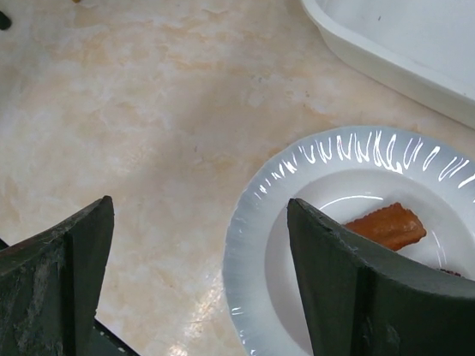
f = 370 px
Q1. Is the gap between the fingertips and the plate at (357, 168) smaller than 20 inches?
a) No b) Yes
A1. b

